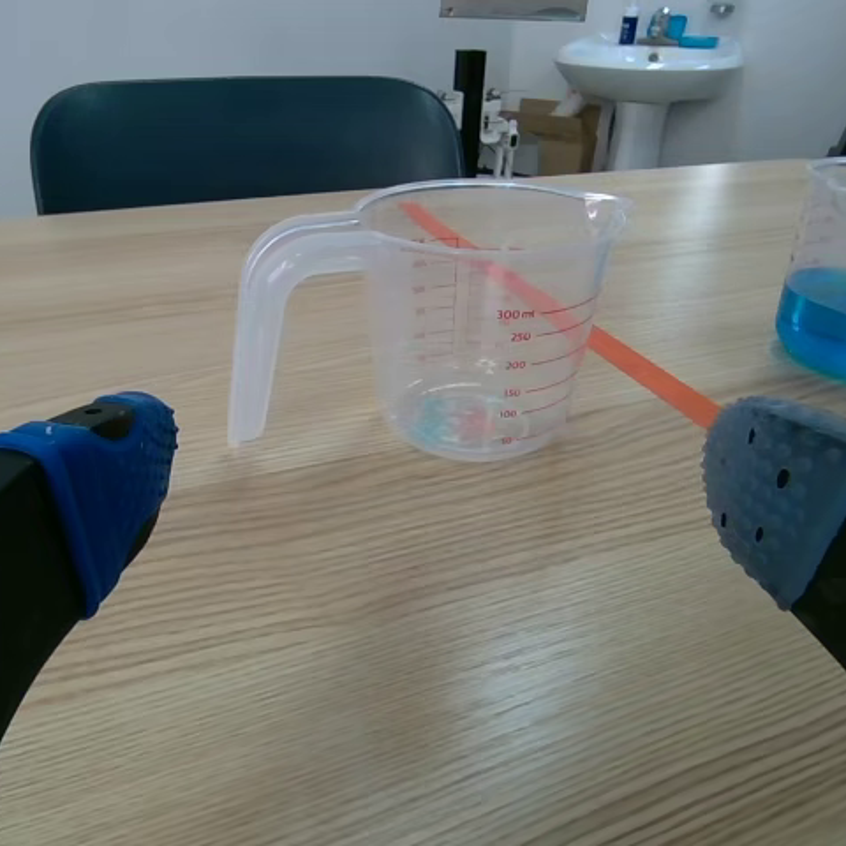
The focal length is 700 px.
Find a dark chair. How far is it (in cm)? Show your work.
Location: (245, 134)
Edges: (31, 151), (451, 118)
Apparent size = sqrt((451 - 31)^2 + (151 - 118)^2) = 421 px
True size ≈ 42.9 cm
Distance = focal length * true size / apparent size = 700 * 42.9 / 421 = 71.3 cm
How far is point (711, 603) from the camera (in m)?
0.21
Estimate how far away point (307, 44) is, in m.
1.63
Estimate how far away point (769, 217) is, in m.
0.57
